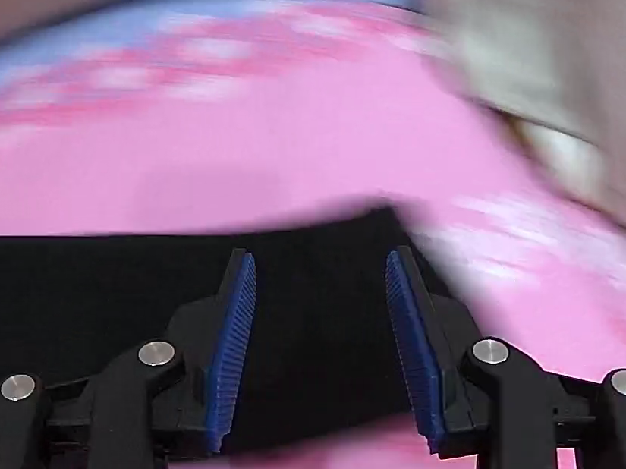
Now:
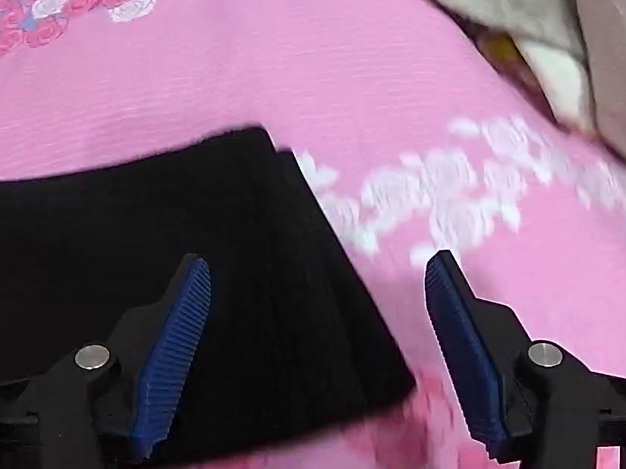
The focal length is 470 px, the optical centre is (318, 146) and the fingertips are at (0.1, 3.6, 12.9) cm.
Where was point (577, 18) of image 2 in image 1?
[583, 105]
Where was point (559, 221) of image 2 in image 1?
[550, 276]
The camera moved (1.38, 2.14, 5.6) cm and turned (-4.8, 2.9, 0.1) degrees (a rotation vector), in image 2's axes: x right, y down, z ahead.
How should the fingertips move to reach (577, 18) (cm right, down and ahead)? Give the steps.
Same point in image 1: (583, 105)
Lens distortion: too large to triangulate
Depth ≈ 26.4 cm
Right of the camera ≈ 16.9 cm
Down from the camera ≈ -8.3 cm
Offset = (right, down, depth) - fingertips = (16.9, -8.3, 26.4) - (0.1, 3.6, 12.9) = (16.8, -11.9, 13.5) cm
Between the fingers? no
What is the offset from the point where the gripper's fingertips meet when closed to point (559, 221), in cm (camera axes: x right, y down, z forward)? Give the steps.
Same point in image 1: (550, 276)
Lens distortion: too large to triangulate
Depth ≈ 17.6 cm
Right of the camera ≈ 10.1 cm
Down from the camera ≈ 3.1 cm
Offset = (right, down, depth) - fingertips = (10.1, 3.1, 17.6) - (0.1, 3.6, 12.9) = (10.0, -0.5, 4.7) cm
Between the fingers? no
